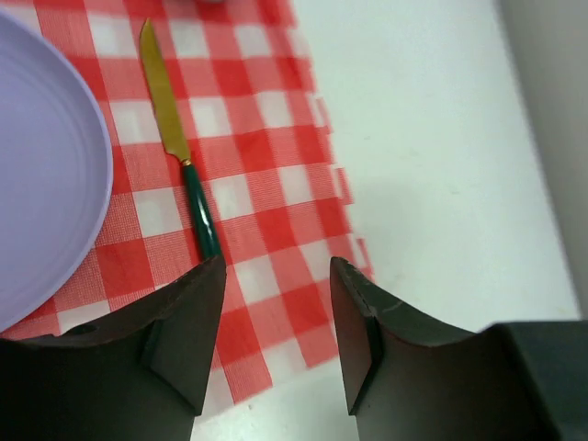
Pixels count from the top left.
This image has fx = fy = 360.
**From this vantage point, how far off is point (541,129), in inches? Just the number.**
19.9

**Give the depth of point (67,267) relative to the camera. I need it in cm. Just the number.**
19.4

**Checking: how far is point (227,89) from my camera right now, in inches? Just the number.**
11.1

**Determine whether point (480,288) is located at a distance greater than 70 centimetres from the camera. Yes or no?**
no

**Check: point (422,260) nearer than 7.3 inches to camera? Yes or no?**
no

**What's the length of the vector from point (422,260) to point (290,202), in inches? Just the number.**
6.0

